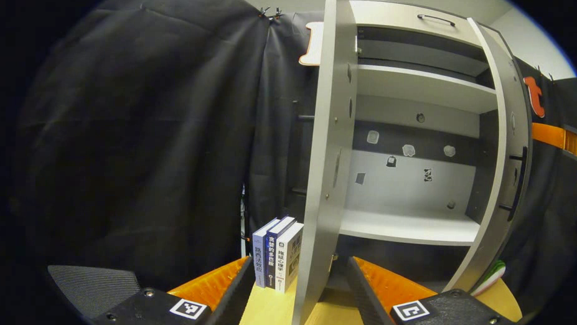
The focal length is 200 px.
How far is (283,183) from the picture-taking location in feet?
2.73

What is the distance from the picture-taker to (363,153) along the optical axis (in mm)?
654

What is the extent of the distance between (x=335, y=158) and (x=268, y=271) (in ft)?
1.73

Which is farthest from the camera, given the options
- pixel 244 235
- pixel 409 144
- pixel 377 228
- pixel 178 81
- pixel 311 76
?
pixel 244 235

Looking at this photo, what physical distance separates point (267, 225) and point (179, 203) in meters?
0.29

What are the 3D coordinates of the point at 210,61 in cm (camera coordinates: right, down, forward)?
(-27.2, -39.3, 56.1)

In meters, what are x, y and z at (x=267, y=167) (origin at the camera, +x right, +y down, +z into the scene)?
(-0.087, 0.021, 0.813)

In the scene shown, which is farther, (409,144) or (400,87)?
(409,144)

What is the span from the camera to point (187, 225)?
0.55 meters

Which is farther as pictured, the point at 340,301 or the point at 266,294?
the point at 266,294

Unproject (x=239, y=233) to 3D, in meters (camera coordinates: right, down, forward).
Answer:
(-0.224, 0.359, 0.826)

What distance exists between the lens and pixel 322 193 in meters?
0.20

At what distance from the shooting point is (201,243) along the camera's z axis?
61.1cm

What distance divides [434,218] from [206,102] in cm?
83.3

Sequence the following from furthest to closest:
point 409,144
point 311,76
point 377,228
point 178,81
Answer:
1. point 311,76
2. point 409,144
3. point 178,81
4. point 377,228

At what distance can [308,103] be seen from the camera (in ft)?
2.55

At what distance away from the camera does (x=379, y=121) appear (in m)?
0.62

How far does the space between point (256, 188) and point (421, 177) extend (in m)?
0.65

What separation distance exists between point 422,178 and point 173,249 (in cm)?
87.0

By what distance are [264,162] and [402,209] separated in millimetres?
563

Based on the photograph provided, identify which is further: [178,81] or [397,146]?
[397,146]

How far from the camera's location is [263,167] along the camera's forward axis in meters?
0.81

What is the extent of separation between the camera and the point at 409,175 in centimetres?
59.0
